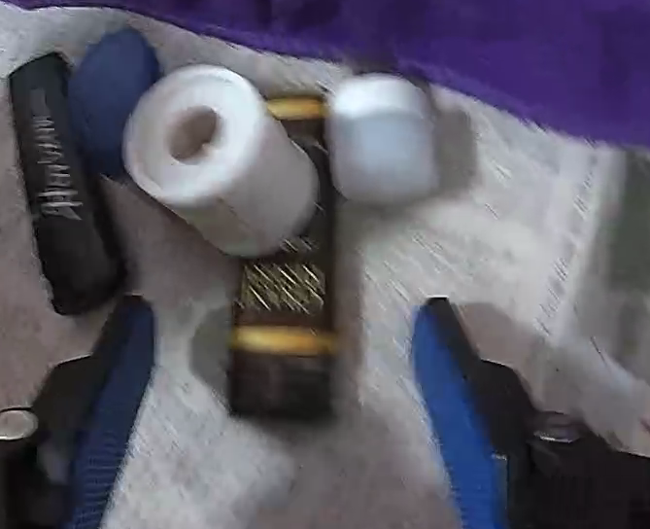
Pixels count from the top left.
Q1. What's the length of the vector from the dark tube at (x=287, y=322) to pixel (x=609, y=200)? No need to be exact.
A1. Somewhere around 8 cm.

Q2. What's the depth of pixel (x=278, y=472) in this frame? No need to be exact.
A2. Its depth is about 13 cm.

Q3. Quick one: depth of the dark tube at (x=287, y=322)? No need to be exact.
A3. Approximately 13 cm.

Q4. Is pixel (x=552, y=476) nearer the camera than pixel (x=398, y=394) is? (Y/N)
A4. Y

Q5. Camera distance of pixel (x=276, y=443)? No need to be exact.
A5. Pixel (x=276, y=443) sits about 13 cm away.

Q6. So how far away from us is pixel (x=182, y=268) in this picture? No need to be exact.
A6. 14 cm.

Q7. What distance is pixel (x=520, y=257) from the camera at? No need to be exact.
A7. Looks like 13 cm.

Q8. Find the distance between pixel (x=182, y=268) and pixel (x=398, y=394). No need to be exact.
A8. 6 cm or so.

